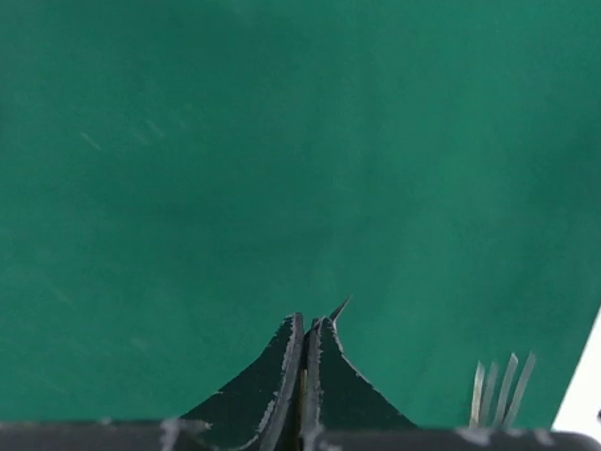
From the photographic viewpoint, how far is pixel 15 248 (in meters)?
0.263

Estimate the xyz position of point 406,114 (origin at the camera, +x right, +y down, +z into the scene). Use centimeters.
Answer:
(6.4, -6.6, 31.2)

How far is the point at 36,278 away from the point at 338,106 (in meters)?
0.185

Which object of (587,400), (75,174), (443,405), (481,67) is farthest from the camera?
(587,400)

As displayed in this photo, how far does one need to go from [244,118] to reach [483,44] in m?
0.152

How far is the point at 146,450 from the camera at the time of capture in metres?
0.032

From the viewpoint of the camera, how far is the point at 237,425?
72mm

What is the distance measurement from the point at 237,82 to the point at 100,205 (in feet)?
0.308

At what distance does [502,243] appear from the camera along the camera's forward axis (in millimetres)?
374

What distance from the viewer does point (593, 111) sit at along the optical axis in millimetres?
361

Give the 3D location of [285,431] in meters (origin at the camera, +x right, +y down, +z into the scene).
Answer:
(-0.002, 0.028, 0.069)

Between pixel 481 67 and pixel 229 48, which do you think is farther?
pixel 481 67

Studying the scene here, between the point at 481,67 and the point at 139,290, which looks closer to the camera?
the point at 139,290

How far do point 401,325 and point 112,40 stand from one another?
25.2 centimetres

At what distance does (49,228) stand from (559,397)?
45.6 cm

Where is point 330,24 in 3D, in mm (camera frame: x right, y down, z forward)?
(16, -105, 279)

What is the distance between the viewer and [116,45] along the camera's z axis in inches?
9.83

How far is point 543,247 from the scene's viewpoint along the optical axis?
39.1 centimetres

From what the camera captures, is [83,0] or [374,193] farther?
[374,193]

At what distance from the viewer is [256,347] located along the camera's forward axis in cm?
33.2

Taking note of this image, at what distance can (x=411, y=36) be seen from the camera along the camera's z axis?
0.974 feet

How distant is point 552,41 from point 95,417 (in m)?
0.368

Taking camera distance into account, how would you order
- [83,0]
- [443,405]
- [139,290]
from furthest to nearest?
[443,405], [139,290], [83,0]
